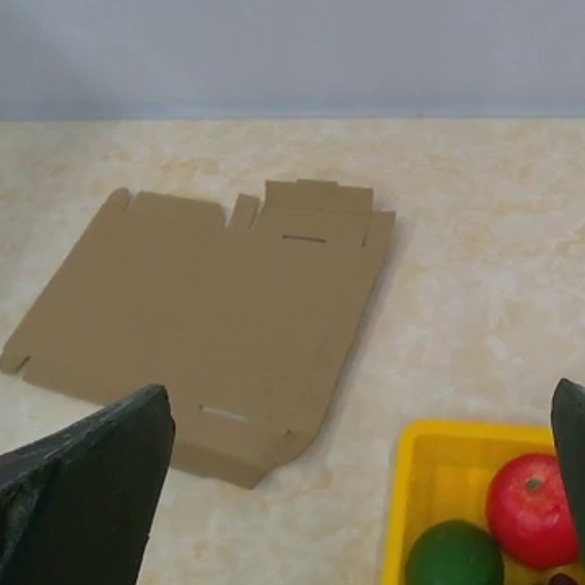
Prompt: What lateral offset do the fingertips have to make up to be aligned with the yellow fruit tray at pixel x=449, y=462? Tell me briefly.
Response: Estimate: 60 mm to the right.

Prompt: Given the gripper's current pointing direction, how far ahead of the fingertips is the yellow fruit tray? Tell me briefly.
Response: Close to 148 mm.

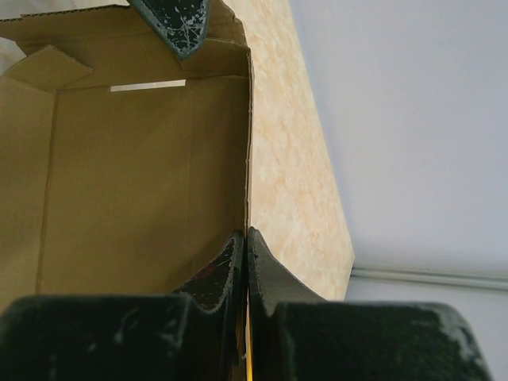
Prompt: What lateral offset do the fingertips have to make up to be aligned with the cardboard at pixel x=124, y=190? Tell me briefly.
Response: Estimate: 70 mm to the left.

Prompt: Given the gripper's current pointing direction, how far ahead of the fingertips is the cardboard at pixel x=124, y=190? Tell me briefly.
Response: Close to 34 mm.

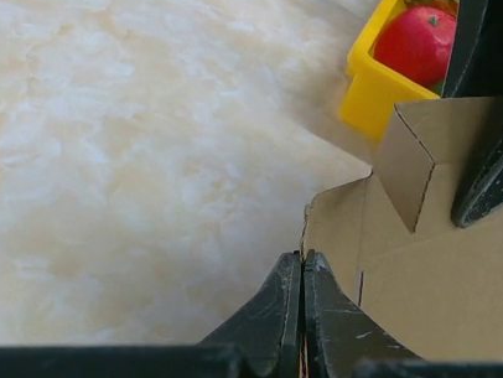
Prompt: What lateral offset do the fingertips have to make up to be aligned with the yellow fruit tray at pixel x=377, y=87? Tell me briefly.
Response: Estimate: 52 mm to the right.

Prompt: Given the gripper's current pointing direction, how far ahead of the fingertips is the yellow fruit tray? Tell me briefly.
Response: Close to 206 mm.

